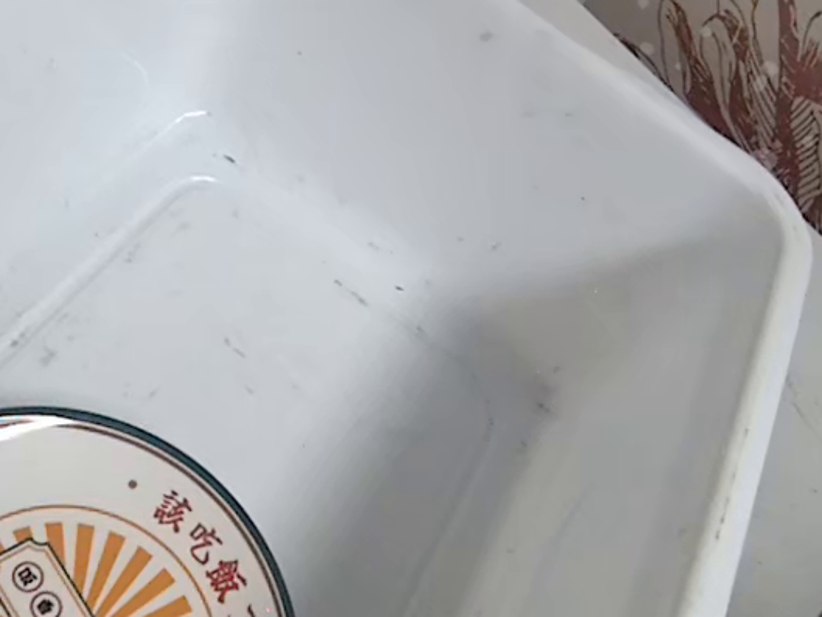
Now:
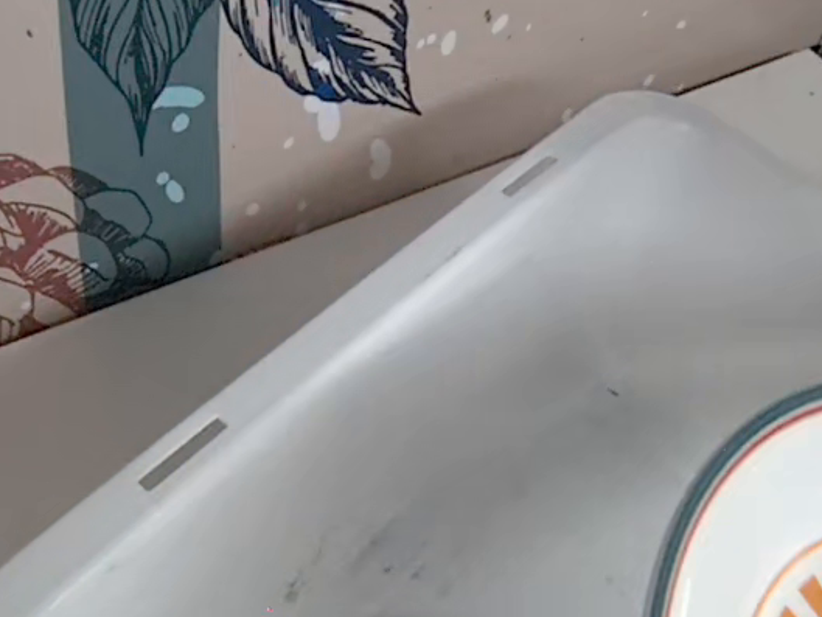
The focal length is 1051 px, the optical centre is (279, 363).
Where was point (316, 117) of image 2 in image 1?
out of view
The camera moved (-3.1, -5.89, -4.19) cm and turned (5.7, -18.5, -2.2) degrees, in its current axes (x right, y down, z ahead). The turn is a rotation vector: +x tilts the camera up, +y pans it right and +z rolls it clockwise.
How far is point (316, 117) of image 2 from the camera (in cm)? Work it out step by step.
Match in image 1: out of view, so can't triangulate
Estimated depth ≈ 60.1 cm
